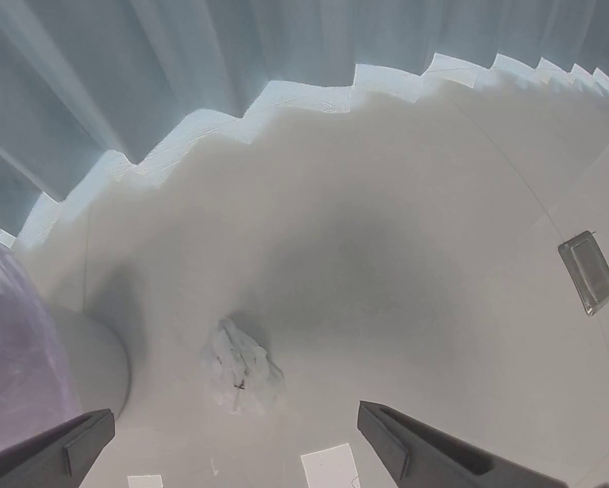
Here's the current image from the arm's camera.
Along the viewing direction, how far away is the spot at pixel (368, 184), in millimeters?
Looks like 418 mm.
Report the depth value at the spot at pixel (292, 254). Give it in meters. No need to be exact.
0.37 m from the camera.
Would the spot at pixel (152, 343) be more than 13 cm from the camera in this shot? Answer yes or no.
yes
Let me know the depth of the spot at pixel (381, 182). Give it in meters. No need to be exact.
The camera is 0.42 m from the spot at pixel (381, 182).
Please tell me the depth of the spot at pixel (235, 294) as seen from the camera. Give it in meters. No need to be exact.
Roughly 0.34 m.
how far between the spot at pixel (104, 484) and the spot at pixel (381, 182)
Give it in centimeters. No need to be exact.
It comes to 62 cm.
